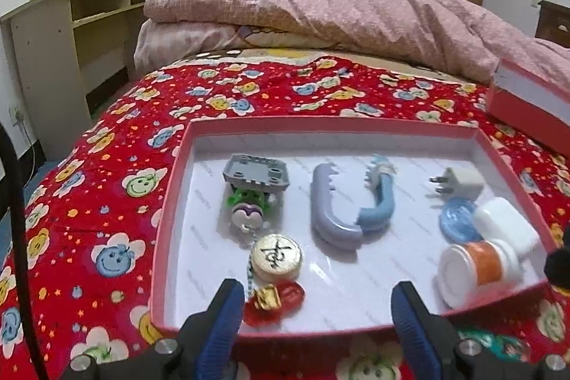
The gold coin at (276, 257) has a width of 3.1 cm.
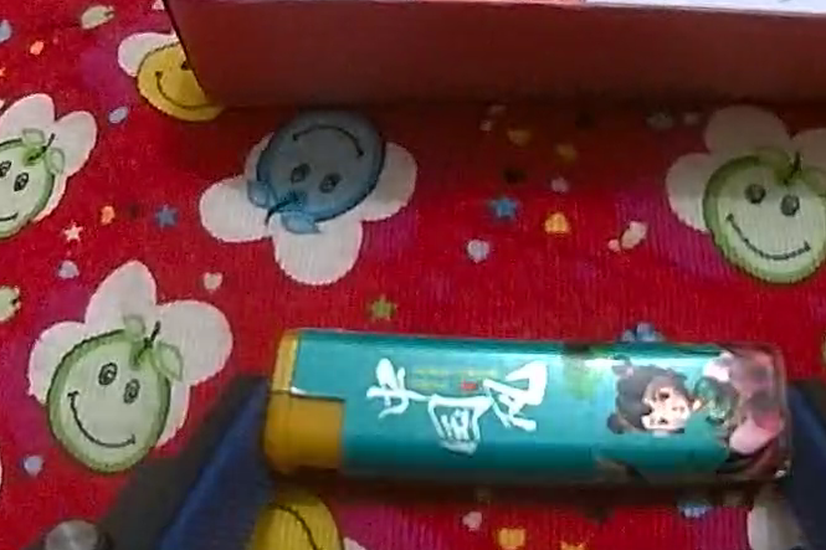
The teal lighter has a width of 2.1 cm.
